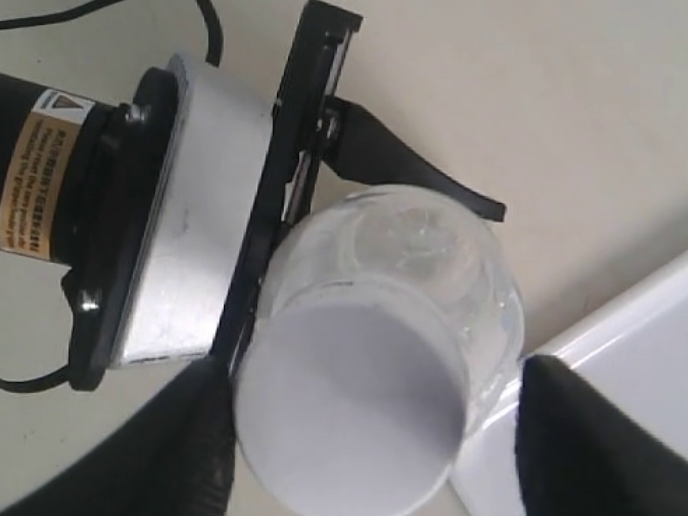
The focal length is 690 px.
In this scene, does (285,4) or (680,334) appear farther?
(285,4)

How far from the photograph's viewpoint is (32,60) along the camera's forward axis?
0.38 meters

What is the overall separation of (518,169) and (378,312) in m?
0.24

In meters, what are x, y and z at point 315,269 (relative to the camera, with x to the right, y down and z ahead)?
(-0.006, 0.002, 0.156)

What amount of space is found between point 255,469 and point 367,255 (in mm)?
54

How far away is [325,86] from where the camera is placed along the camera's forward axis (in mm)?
230

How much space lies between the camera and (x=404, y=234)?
6.32 inches

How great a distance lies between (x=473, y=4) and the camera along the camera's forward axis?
1.145ft

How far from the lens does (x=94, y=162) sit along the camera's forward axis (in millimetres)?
208

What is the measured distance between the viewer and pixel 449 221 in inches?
6.76

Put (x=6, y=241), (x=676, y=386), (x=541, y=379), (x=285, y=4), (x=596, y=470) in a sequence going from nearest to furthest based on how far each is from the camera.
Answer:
(x=596, y=470) < (x=541, y=379) < (x=6, y=241) < (x=676, y=386) < (x=285, y=4)

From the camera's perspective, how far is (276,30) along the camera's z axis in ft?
1.19

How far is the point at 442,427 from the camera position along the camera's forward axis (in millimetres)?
113

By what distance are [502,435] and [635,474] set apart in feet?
0.84

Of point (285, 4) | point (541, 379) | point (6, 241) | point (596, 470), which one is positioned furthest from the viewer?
point (285, 4)

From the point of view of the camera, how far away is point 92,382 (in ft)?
0.54

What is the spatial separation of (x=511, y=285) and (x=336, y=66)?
0.10 meters

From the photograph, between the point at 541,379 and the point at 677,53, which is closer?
the point at 541,379

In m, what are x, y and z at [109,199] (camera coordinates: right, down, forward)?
(-0.054, -0.014, 0.161)

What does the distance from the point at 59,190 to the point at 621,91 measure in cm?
26.5

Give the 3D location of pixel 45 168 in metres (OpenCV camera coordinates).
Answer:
(-0.087, -0.026, 0.205)

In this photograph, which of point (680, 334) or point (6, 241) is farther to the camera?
point (680, 334)

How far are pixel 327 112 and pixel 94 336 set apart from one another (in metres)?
0.11
